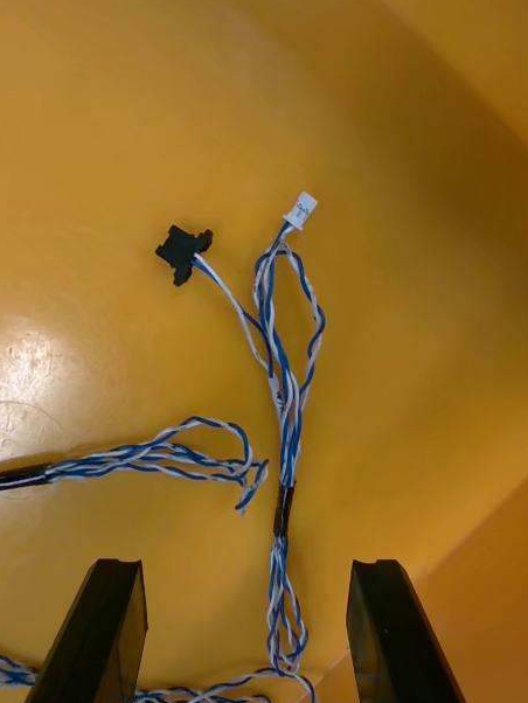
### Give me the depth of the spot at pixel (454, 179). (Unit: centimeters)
12.0cm

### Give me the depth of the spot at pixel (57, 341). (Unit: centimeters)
12.4cm

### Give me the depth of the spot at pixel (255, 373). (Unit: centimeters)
13.0cm

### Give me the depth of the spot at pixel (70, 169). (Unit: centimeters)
11.2cm

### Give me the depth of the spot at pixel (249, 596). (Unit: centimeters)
15.2cm

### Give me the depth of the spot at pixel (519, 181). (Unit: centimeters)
12.2cm

